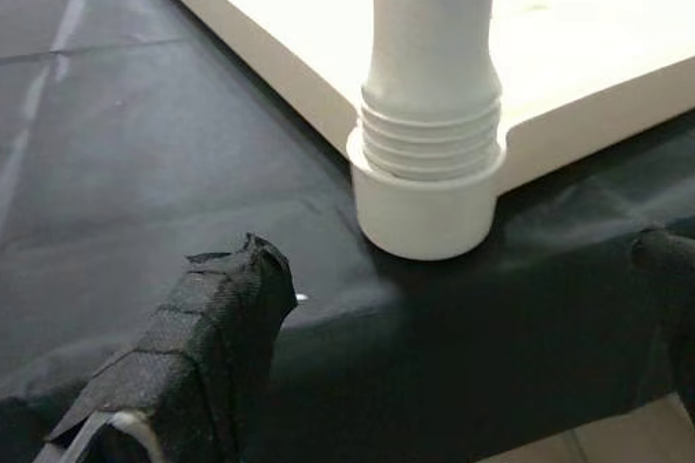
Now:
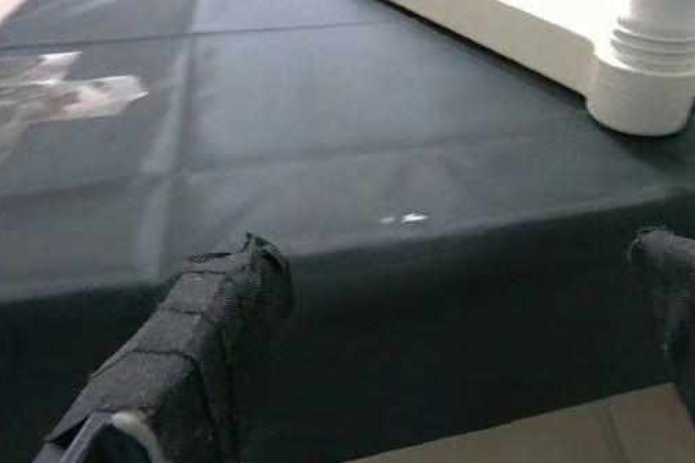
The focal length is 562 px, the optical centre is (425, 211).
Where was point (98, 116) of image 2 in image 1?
out of view
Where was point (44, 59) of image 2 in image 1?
out of view
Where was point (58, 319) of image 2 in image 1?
out of view
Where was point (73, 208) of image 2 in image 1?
out of view
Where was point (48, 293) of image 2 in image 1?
out of view
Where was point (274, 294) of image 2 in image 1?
on the gripper
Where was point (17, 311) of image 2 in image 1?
out of view
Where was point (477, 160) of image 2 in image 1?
hidden
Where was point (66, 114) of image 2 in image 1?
out of view
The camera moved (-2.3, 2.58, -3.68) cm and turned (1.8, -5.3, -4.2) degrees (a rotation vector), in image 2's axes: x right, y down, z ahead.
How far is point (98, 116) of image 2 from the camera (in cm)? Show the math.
Same point in image 1: out of view, so can't triangulate
Estimated depth ≈ 31.6 cm
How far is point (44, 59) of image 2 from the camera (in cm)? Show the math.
Same point in image 1: out of view, so can't triangulate
Estimated depth ≈ 38.4 cm
